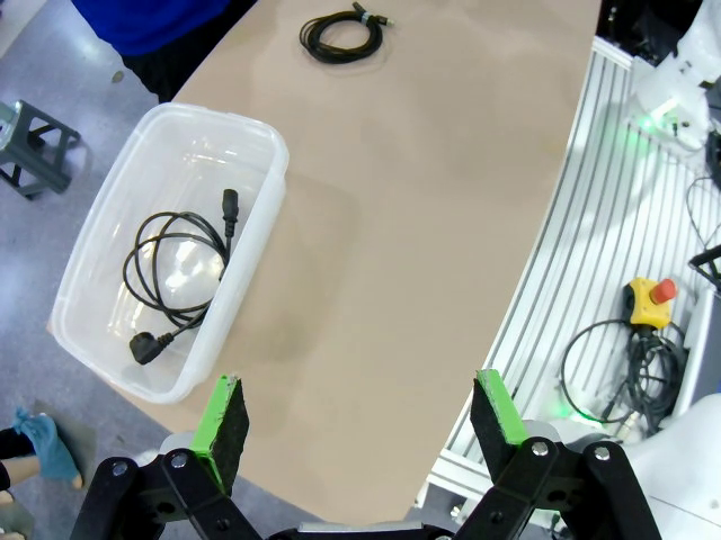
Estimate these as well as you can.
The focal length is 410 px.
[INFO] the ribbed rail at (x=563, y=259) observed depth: 66.5 cm
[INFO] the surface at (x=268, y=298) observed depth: 51.1 cm
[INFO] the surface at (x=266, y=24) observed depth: 61.1 cm
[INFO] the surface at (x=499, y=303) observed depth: 50.3 cm
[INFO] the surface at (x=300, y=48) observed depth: 59.5 cm
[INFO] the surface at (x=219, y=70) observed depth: 59.1 cm
